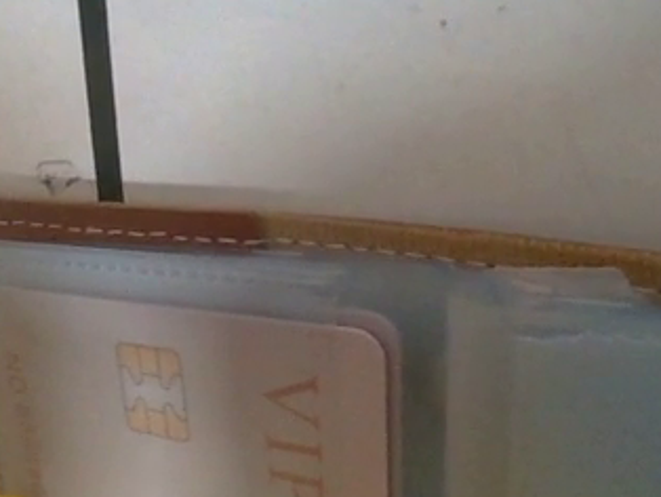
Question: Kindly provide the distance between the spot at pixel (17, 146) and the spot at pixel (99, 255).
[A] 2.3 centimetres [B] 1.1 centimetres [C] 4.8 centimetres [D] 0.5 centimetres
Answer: [A] 2.3 centimetres

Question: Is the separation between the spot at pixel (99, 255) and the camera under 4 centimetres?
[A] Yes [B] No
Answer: [B] No

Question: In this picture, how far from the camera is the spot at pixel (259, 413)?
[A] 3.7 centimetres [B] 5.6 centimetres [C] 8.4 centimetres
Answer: [C] 8.4 centimetres

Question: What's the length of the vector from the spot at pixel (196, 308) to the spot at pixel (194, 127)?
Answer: 2.0 centimetres

